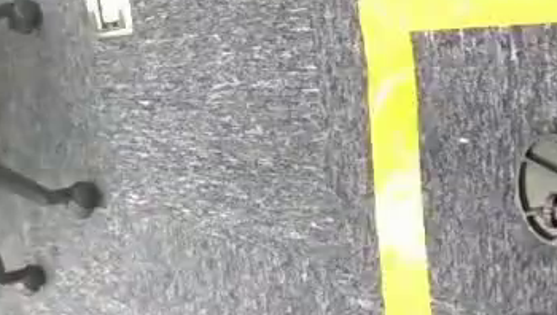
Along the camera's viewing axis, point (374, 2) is 74.7 centimeters out.
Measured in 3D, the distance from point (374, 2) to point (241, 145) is 30.7 centimeters.
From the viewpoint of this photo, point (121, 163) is 116.7 centimeters away.
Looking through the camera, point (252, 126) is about 93.5 centimeters away.
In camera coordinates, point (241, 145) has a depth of 96.1 centimeters.
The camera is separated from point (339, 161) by 84.7 centimeters.
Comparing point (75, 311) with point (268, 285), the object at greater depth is point (75, 311).
